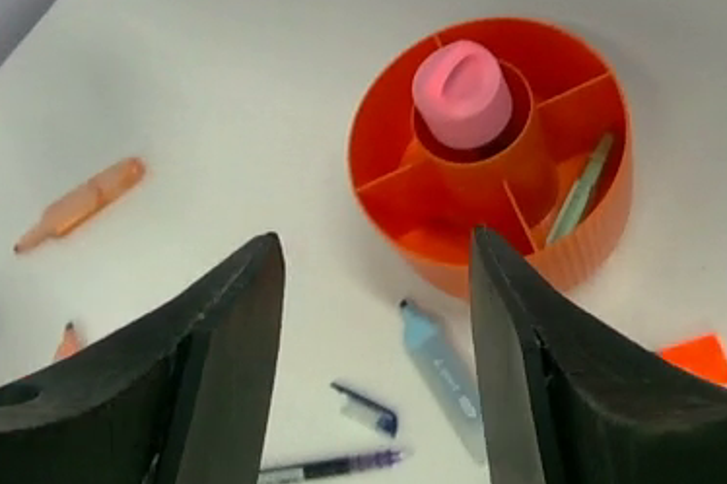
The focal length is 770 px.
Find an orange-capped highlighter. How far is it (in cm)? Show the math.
Pixel: (98, 191)
Edges: (14, 249), (143, 163)
Span in pixels = √((143 − 14)² + (249 − 163)²) = 155 px
Real span ≈ 11.9 cm
Distance = focal length × real span / span in pixels = 770 × 11.9 / 155 = 59.1 cm
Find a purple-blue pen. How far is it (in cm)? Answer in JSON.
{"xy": [387, 457], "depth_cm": 42.5}
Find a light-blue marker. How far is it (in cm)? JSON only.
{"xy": [430, 350], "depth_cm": 44.0}
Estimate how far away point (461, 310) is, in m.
0.457
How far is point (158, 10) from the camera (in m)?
0.664
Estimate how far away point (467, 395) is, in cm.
42.0
